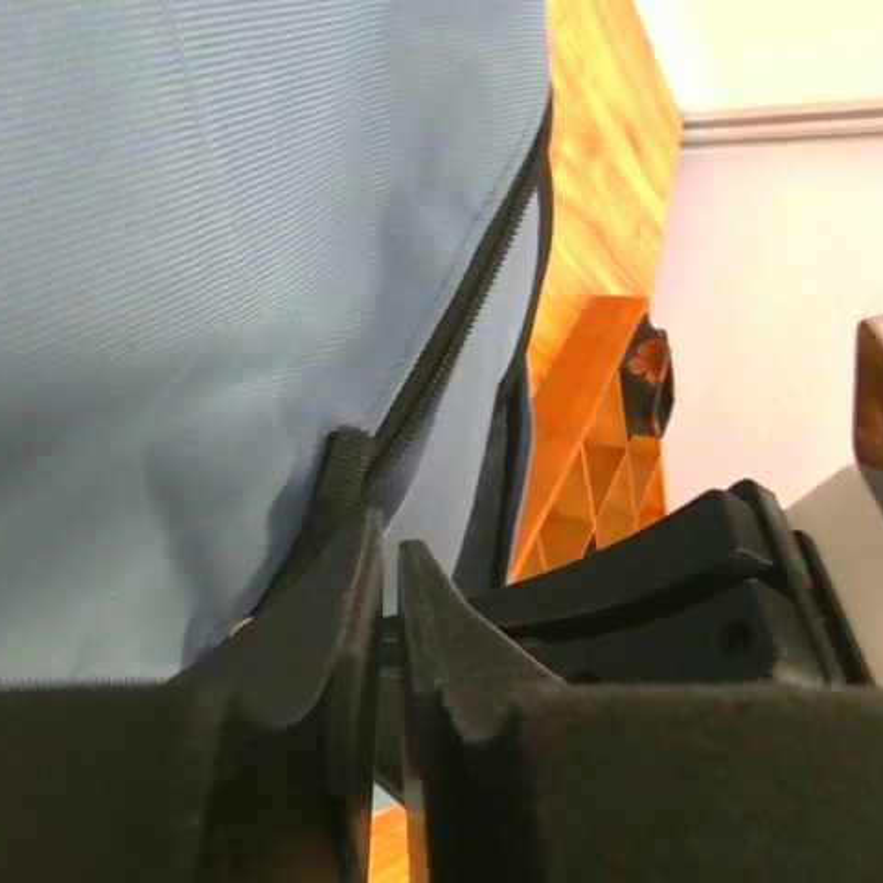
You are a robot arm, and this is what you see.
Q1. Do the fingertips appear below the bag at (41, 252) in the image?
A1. Yes.

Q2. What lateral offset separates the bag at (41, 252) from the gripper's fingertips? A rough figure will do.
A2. Close to 4 centimeters to the left.

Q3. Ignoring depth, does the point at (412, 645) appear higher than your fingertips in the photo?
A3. No.

